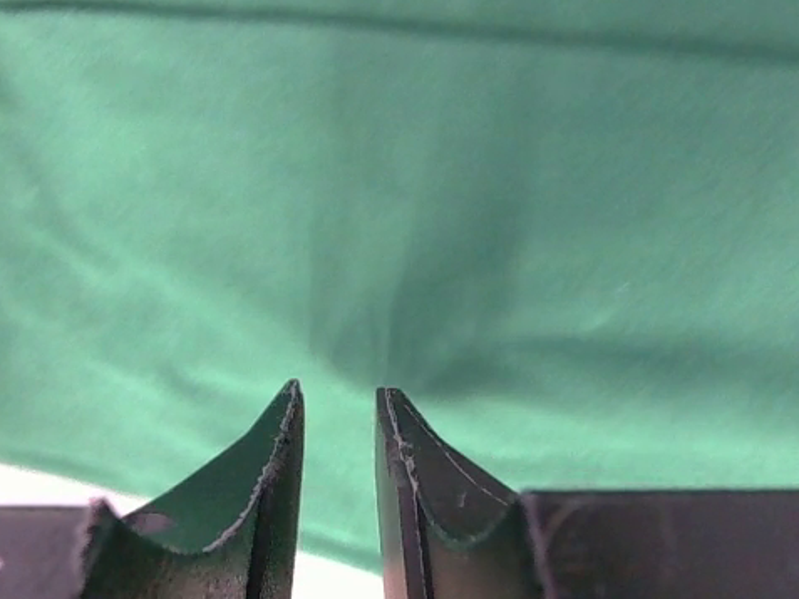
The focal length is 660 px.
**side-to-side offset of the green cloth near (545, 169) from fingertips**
To line the gripper up with the green cloth near (545, 169), it needs to move 3.9 centimeters right.

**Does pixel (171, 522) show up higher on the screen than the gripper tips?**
No.

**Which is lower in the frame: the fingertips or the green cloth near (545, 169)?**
The fingertips are lower in the frame.

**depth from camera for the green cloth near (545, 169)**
Looking through the camera, the green cloth near (545, 169) is about 12.4 centimeters away.

